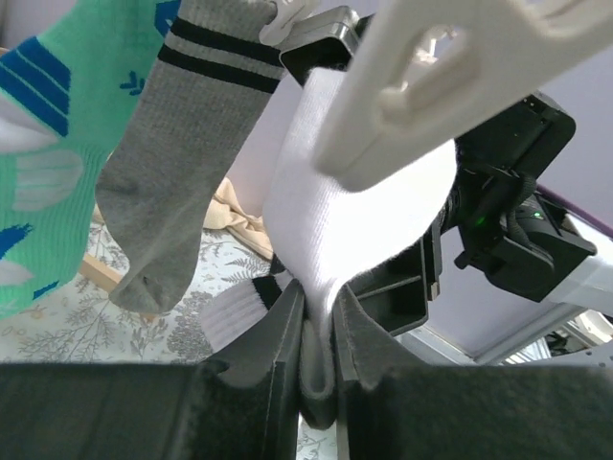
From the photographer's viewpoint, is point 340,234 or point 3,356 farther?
point 3,356

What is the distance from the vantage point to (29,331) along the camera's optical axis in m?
0.410

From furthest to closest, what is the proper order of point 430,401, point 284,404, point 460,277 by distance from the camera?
point 460,277, point 284,404, point 430,401

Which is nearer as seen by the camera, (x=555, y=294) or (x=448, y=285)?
(x=555, y=294)

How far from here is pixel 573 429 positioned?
0.029 m

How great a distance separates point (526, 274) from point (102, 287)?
440 mm

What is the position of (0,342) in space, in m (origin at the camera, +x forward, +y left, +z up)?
(0.390, 0.283, -0.104)

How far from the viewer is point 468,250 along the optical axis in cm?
28.9

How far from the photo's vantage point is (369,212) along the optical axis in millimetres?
141

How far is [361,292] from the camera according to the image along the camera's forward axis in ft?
0.638

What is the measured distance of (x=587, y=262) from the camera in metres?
0.283

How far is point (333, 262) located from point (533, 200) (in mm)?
240

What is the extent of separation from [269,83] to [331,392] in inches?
6.86

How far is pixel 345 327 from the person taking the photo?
0.319 feet

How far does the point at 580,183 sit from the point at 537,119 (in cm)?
47.4

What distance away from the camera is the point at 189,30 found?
194 millimetres

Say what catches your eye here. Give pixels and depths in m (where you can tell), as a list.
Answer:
- grey black-striped sock (176, 163)
- white sock (348, 221): 0.138 m
- teal sock (14, 172)
- white clip (453, 76)

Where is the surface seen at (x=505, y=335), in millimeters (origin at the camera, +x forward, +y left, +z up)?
(787, -392, -209)
